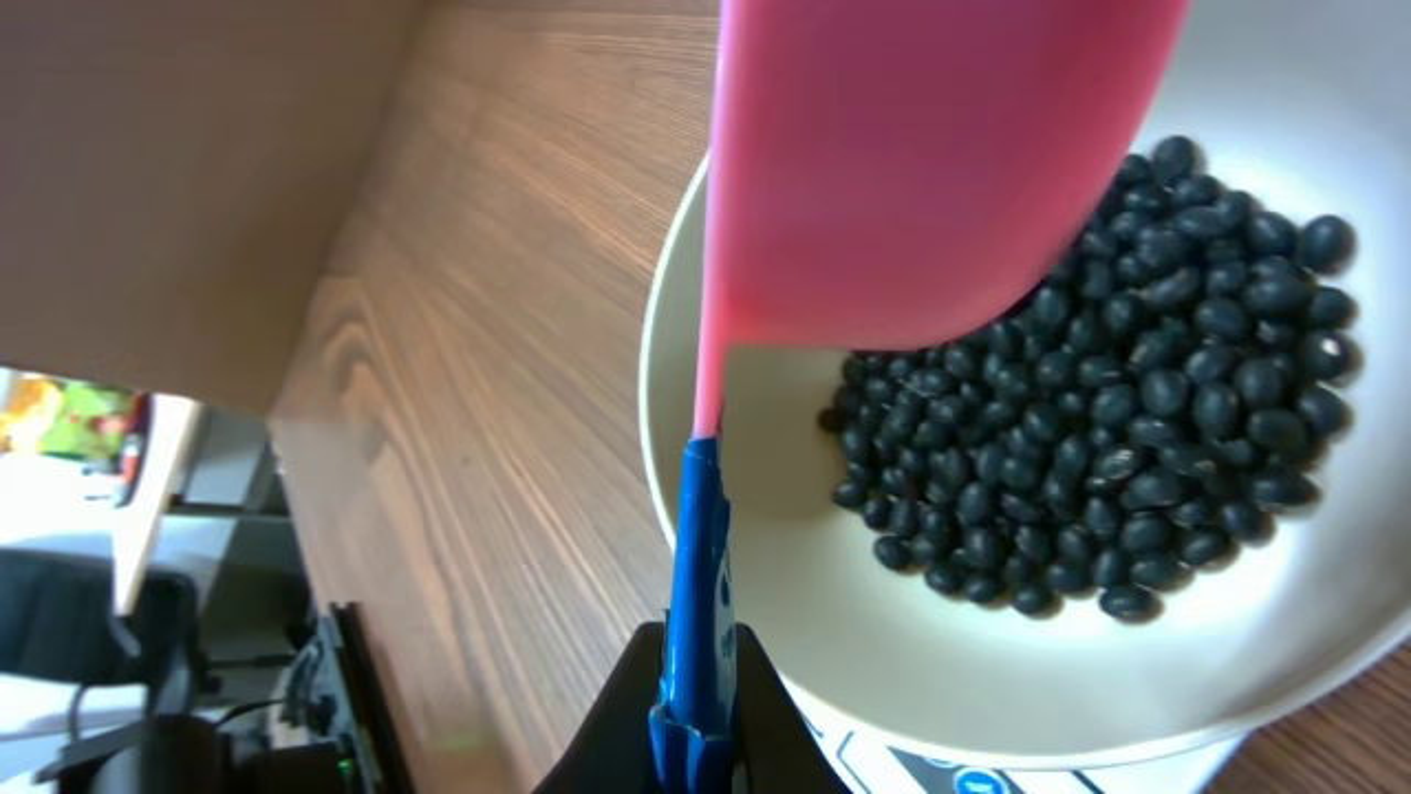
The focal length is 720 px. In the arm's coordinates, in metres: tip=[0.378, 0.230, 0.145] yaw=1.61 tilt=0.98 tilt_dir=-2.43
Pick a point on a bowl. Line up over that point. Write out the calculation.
Bowl: at (993, 687)
Where the gripper would land: (979, 635)
Error right in the picture ≈ 0.009 m
Error up in the picture ≈ -0.009 m
Picture right, in the arm's axes = (cos(yaw), sin(yaw)) = (cos(1.61), sin(1.61)) = (-0.039, 0.999)
Picture up, in the arm's axes = (-sin(yaw), cos(yaw)) = (-0.999, -0.039)
Move = error right * picture right + error up * picture up = 0.009 * (-0.039, 0.999) + (-0.009) * (-0.999, -0.039) = (0.009, 0.009) m
New position = tip + move = (0.378, 0.230) + (0.009, 0.009) = (0.387, 0.239) m
Distance to move = sqrt(0.009^2 + 0.009^2) = 0.013 m
Lined up already (within 0.02 m)? 0.013 < 0.02, so yes
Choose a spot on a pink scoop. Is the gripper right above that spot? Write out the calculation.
Pink scoop: at (929, 120)
Where the gripper would land: (979, 635)
Error right in the picture ≈ 0.042 m (as if seen from straight overhead; perspective puts the point's pixel left of the landing spot)
Error up in the picture ≈ 0.056 m
Picture right, in the arm's axes = (cos(yaw), sin(yaw)) = (cos(1.61), sin(1.61)) = (-0.039, 0.999)
Picture up, in the arm's axes = (-sin(yaw), cos(yaw)) = (-0.999, -0.039)
Move = error right * picture right + error up * picture up = 0.042 * (-0.039, 0.999) + 0.056 * (-0.999, -0.039) = (-0.058, 0.040) m
New position = tip + move = (0.378, 0.230) + (-0.058, 0.040) = (0.320, 0.270) m
Distance to move = sqrt((-0.058)^2 + 0.040^2) = 0.070 m
Lined up (within 0.02 m)? 0.070 >= 0.02, so no
